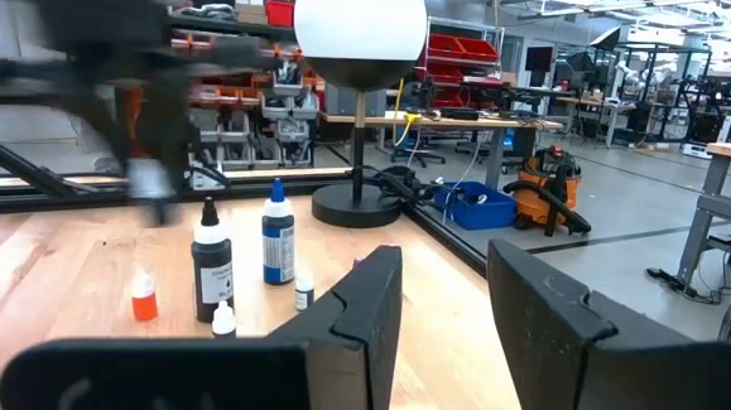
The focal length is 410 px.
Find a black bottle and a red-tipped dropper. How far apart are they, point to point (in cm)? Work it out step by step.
Black bottle: pixel (211, 264), depth ≈ 37.6 cm
Red-tipped dropper: pixel (144, 295), depth ≈ 38.1 cm
Gap in the image plane ≈ 7.3 cm
Depth gap = 38.1 - 37.6 = 0.5 cm
Total distance = sqrt(gap in the image plane^2 + depth gap^2) = sqrt(7.3^2 + 0.5^2) = 7.3 cm
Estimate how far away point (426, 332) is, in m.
0.404
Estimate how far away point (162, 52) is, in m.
0.269
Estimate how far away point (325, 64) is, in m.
0.602
